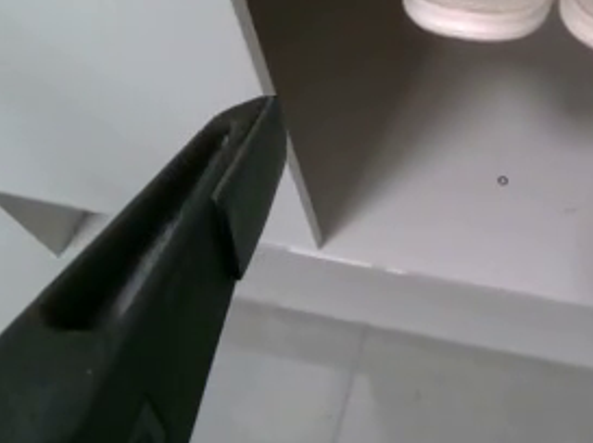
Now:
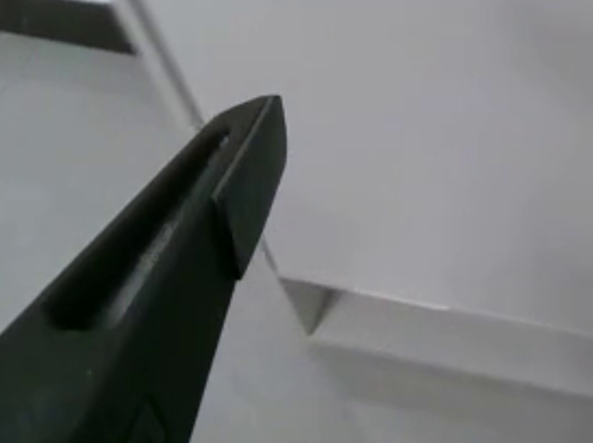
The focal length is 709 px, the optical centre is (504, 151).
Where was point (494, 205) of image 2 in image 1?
[77, 94]
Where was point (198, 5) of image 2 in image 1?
out of view
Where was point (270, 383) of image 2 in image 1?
[25, 300]
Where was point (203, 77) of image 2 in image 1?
out of view
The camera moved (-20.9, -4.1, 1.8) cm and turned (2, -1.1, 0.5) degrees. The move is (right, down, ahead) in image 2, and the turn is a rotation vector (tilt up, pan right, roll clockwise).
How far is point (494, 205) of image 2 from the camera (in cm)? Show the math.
Match in image 1: (77, 94)
Lens distortion: small
Without the rotation = (77, 94) rotated by (-2, 1.1, -0.5) degrees = (96, 123)
Parallax in x = 96 − 494 = -398 px
Pixels from centre = 96 − 504 = -408 px
Depth = (focal length × move right − pixels from centre × move ahead) / parallax = (709 × (-20.9) − (-408) × 1.8) / (-398) = (-14818.1 − (-734.4)) / (-398) = -14083.7 / (-398) = 35.4 cm
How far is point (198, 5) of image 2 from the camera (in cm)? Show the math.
Match in image 1: out of view, so can't triangulate
Depth ≈ 26.8 cm
